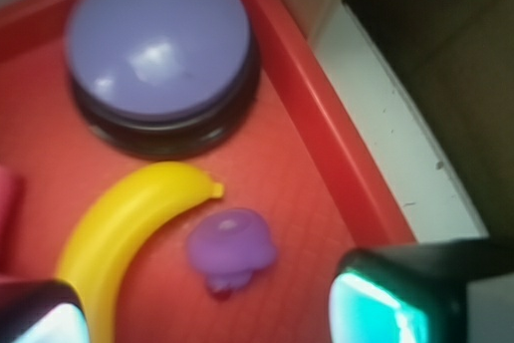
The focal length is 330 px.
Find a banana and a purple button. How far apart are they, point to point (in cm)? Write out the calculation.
Banana: at (162, 189), depth ≈ 12.4 cm
Purple button: at (158, 47), depth ≈ 12.2 cm
Offset in the image plane ≈ 5.3 cm
Depth offset = 12.4 - 12.2 = 0.2 cm
Distance = sqrt(offset in the image plane^2 + depth offset^2) = sqrt(5.3^2 + 0.2^2) = 5.3 cm
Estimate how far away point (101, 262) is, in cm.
11.5
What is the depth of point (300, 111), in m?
0.148
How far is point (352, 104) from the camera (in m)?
0.161
